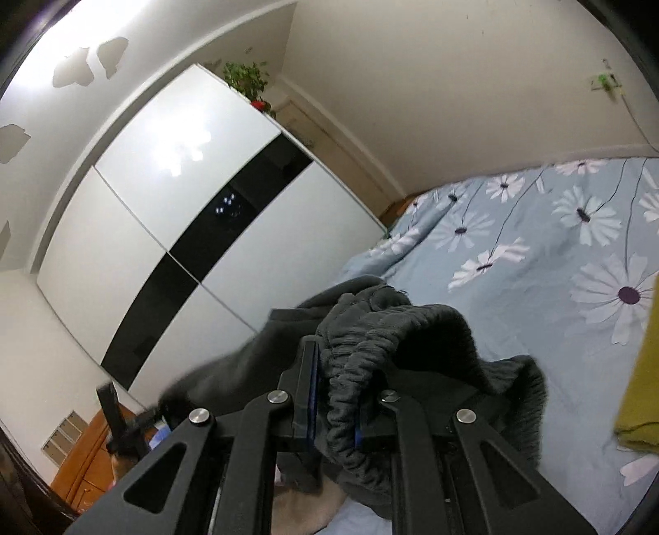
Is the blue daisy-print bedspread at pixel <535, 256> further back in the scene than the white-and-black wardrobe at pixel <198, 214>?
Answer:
No
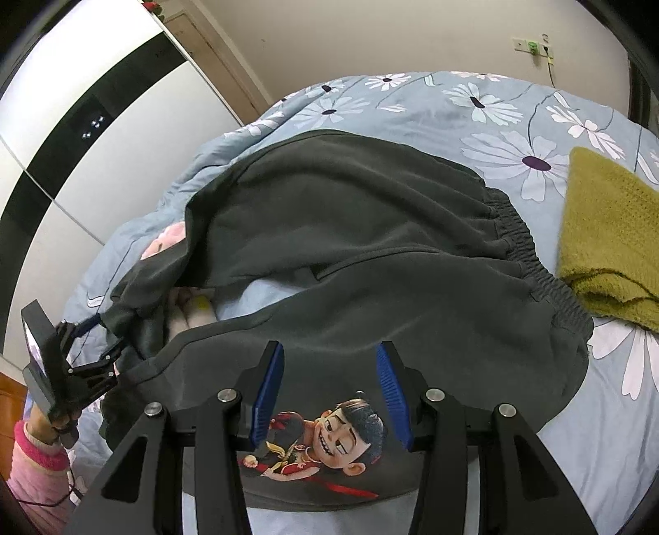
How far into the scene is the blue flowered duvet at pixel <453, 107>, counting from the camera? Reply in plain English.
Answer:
Roughly 0.37m from the viewpoint.
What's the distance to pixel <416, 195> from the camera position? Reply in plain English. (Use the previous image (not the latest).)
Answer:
I'd estimate 2.71m.
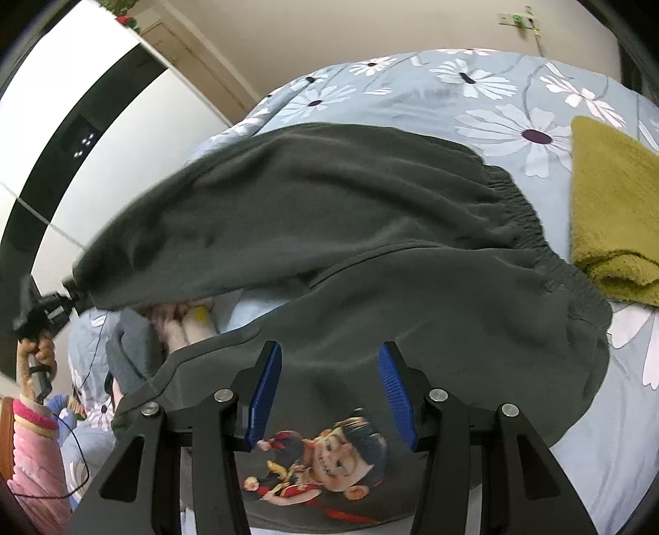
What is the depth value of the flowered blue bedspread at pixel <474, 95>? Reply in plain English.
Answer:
0.31m from the camera.
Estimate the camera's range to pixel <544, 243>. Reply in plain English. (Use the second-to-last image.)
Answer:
It's roughly 0.21m from the lens.
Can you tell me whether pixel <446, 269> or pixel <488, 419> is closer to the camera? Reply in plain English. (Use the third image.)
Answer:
Pixel <488, 419> is in front.
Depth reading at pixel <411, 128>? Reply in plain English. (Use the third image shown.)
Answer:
Roughly 0.28m from the viewpoint.
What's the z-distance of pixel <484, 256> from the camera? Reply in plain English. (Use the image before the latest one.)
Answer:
0.21m, roughly.
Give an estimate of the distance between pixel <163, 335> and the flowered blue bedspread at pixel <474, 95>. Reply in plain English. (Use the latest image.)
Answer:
That's roughly 0.67m.
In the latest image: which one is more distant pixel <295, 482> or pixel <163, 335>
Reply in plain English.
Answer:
pixel <163, 335>
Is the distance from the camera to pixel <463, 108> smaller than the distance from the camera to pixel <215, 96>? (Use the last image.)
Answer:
Yes
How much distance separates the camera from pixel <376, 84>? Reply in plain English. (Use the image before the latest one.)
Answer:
Looks like 0.61m.
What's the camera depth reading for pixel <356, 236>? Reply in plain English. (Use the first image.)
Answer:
1.58m.
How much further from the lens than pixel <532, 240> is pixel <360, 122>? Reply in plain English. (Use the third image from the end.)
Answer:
1.87m.
